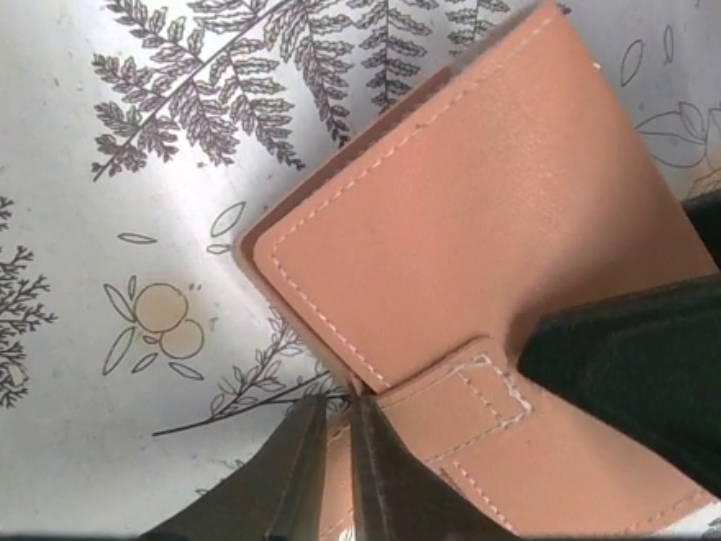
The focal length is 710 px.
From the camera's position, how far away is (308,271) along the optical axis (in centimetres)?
13.3

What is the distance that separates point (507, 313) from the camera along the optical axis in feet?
0.446

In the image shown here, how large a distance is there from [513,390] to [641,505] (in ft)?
0.134

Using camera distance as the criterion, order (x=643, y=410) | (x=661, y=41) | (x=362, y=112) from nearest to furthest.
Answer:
(x=643, y=410), (x=362, y=112), (x=661, y=41)

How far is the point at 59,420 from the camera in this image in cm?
13.0

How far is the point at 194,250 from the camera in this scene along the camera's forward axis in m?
0.139

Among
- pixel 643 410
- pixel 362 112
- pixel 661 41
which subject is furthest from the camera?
pixel 661 41

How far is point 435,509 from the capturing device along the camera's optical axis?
3.33 inches

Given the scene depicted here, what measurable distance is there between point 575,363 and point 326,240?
0.050 m

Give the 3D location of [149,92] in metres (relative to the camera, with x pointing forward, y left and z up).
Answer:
(0.134, 0.040, 0.033)

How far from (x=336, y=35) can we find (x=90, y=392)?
87 mm

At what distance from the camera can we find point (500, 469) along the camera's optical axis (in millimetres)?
146

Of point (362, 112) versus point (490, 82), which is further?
point (362, 112)

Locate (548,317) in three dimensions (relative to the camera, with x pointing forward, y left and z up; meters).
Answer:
(0.131, -0.035, -0.009)

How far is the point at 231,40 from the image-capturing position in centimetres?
14.0

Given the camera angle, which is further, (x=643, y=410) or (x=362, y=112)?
(x=362, y=112)

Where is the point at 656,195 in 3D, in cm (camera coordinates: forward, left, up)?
(13.3, -5.5, 1.4)

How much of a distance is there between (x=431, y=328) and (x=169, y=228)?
0.054m

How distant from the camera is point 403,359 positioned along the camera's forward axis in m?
0.139

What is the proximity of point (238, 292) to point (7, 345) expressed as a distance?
44 mm

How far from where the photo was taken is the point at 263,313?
0.145 metres
